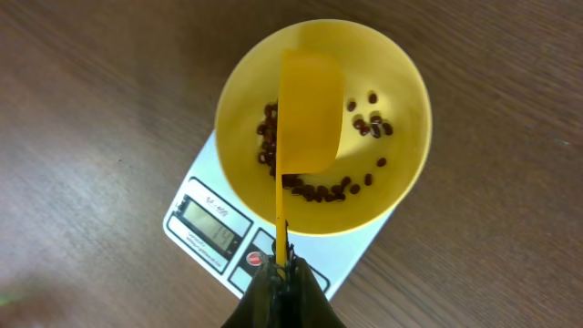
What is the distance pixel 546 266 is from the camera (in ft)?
0.654

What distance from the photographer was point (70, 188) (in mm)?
314

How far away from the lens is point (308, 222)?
0.568 ft

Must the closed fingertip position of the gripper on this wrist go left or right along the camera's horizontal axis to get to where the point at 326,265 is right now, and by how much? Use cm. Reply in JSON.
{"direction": "right", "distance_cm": 2.8}

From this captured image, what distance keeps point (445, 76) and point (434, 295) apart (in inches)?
6.48

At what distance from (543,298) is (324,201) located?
0.162m

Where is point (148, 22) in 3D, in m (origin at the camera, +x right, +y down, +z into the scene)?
(-0.145, -0.146, 0.302)

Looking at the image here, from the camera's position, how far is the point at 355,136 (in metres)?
0.200

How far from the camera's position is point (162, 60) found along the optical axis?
0.965 ft

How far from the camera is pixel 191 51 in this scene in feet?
0.937

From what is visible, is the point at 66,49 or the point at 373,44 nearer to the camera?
the point at 373,44

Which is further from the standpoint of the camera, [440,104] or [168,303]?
[168,303]

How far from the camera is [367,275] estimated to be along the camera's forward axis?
0.229 m

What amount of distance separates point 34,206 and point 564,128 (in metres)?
0.494

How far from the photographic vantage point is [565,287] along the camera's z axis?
196mm

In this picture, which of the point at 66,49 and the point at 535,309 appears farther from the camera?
the point at 66,49

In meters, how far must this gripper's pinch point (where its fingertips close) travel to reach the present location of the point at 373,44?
0.128

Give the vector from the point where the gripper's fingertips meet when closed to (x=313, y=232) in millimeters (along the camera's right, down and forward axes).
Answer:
(14, 2, 65)

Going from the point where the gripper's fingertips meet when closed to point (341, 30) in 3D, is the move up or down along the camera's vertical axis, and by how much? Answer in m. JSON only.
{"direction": "up", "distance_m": 0.109}

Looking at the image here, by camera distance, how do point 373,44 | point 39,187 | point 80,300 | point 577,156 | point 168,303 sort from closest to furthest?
1. point 373,44
2. point 577,156
3. point 168,303
4. point 80,300
5. point 39,187

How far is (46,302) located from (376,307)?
1.111 ft

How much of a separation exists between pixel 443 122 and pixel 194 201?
0.686 ft

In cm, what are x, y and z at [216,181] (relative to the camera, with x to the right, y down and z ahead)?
(-6.0, 1.5, 24.3)

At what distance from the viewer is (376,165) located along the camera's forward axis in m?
0.192

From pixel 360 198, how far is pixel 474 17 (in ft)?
0.547

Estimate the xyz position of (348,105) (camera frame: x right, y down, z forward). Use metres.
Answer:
(0.040, -0.040, 0.201)

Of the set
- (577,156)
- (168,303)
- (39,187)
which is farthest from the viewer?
(39,187)
